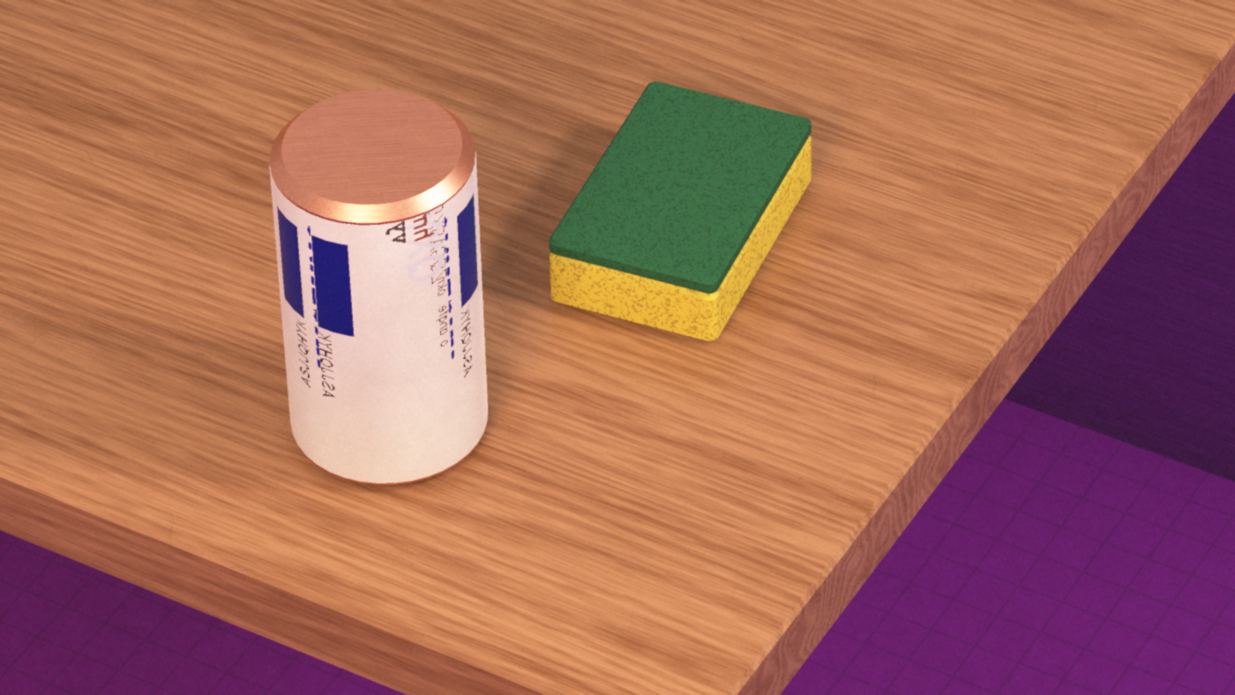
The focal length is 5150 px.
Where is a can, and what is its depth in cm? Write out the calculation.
Pixel: (380, 286)
Edge pixels: (366, 90), (399, 484)
Span in pixels = sqrt((399 - 366)^2 + (484 - 90)^2) = 395 px
Physical span ≈ 13.3 cm
Distance from the camera = focal length * physical span / span in pixels = 5150 * 13.3 / 395 = 173.4 cm
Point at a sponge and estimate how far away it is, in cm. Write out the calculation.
Pixel: (681, 211)
Edge pixels: (599, 161), (764, 259)
Span in pixels = sqrt((764 - 599)^2 + (259 - 161)^2) = 192 px
Physical span ≈ 6.7 cm
Distance from the camera = focal length * physical span / span in pixels = 5150 * 6.7 / 192 = 179.7 cm
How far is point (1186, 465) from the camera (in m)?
2.591
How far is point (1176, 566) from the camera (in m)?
2.537
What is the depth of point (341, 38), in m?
1.885
